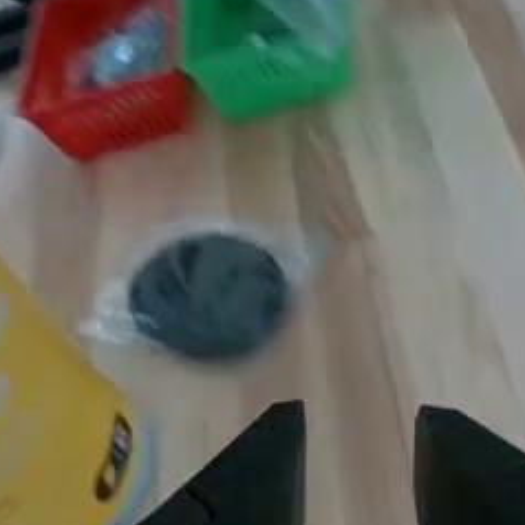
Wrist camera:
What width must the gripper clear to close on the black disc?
Close to 0.092 metres.
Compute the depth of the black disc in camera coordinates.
Roughly 0.406 metres.
